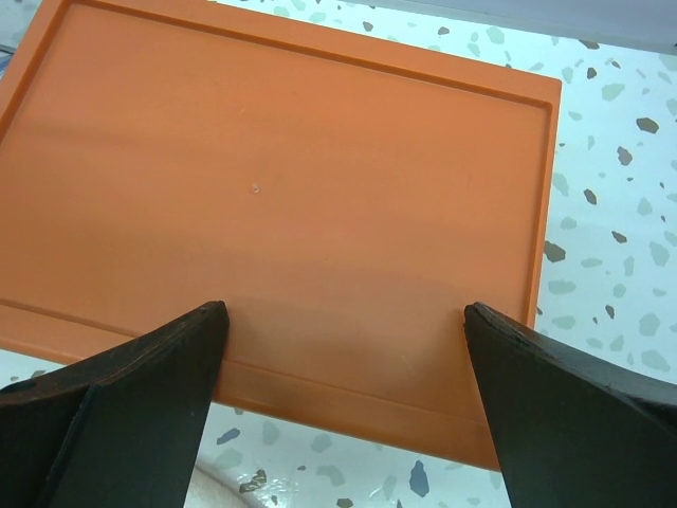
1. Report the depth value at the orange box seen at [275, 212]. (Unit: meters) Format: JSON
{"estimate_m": 0.164}
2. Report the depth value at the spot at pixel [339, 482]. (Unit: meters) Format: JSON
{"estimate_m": 0.271}
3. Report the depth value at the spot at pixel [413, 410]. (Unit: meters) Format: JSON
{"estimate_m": 0.146}
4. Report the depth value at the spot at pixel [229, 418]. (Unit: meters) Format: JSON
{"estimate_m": 0.278}
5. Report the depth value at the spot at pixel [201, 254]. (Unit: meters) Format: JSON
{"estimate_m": 0.158}
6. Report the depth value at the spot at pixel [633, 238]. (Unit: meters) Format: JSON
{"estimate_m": 0.322}
